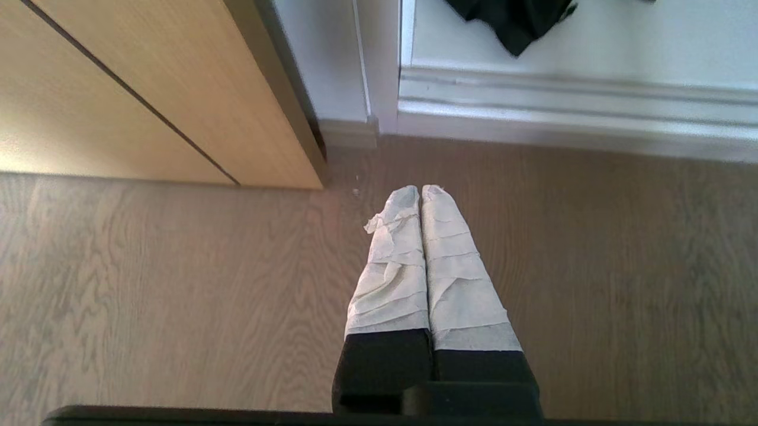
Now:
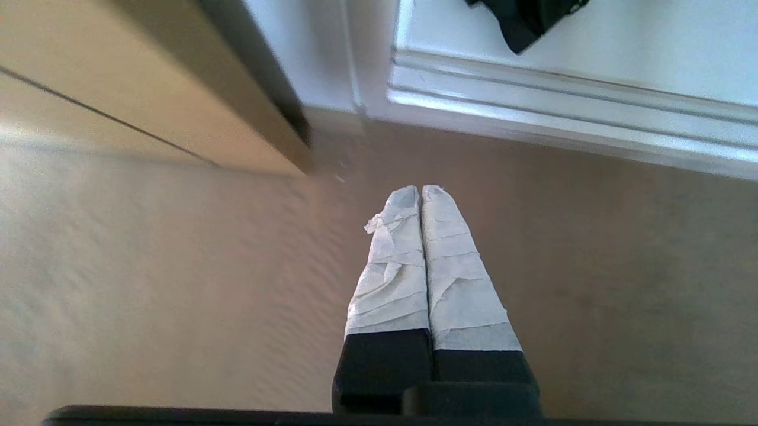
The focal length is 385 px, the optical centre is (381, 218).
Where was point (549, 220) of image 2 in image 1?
[571, 218]
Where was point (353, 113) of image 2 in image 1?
[366, 125]
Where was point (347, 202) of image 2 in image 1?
[365, 213]
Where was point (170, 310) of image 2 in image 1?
[186, 333]
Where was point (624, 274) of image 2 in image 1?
[660, 268]
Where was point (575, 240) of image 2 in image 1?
[602, 236]
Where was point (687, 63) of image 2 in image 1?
[679, 56]
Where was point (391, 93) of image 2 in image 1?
[401, 104]
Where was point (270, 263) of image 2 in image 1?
[289, 277]
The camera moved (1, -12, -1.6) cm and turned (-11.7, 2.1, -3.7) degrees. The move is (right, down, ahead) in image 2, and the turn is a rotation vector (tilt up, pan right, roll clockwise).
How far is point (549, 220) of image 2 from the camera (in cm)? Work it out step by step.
Same point in image 1: (571, 218)
Lens distortion: small
With the camera's turn undone = (571, 218) rotated by (11.7, -2.1, 3.7) degrees = (559, 151)
Parallax in y = 151 - 220 = -69 px
Pixels from centre = 151 - 218 = -67 px
Depth = (focal length * move down - pixels from centre * move ahead) / parallax = (385 * (-12) - (-67) * (-1.6)) / (-69) = (-4620 - 107.2) / (-69) = -4727.2 / (-69) = 68.5 cm
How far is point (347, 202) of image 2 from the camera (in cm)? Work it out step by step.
Same point in image 1: (365, 213)
Lens distortion: small
With the camera's turn undone = (365, 213) rotated by (11.7, -2.1, 3.7) degrees = (353, 131)
Parallax in y = 131 - 202 = -71 px
Pixels from centre = 131 - 218 = -87 px
Depth = (focal length * move down - pixels from centre * move ahead) / parallax = (385 * (-12) - (-87) * (-1.6)) / (-71) = (-4620 - 139.2) / (-71) = -4759.2 / (-71) = 67.0 cm
